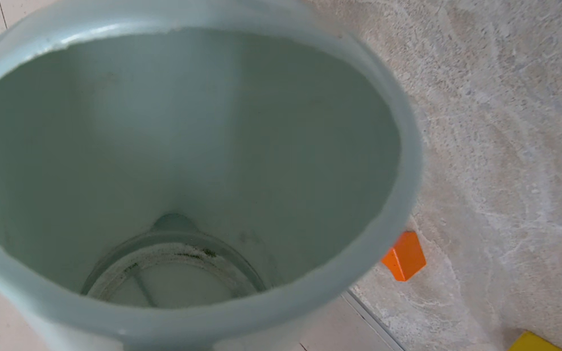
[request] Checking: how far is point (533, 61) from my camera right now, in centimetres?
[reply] approx. 27.1 cm
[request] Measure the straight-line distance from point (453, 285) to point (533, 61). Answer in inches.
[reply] approx. 6.6 in
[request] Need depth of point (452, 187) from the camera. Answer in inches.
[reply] approx. 12.9 in
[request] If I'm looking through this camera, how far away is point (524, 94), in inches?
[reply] approx. 11.0 in
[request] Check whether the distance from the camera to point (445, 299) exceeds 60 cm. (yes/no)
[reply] no
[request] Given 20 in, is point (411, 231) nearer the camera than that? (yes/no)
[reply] yes
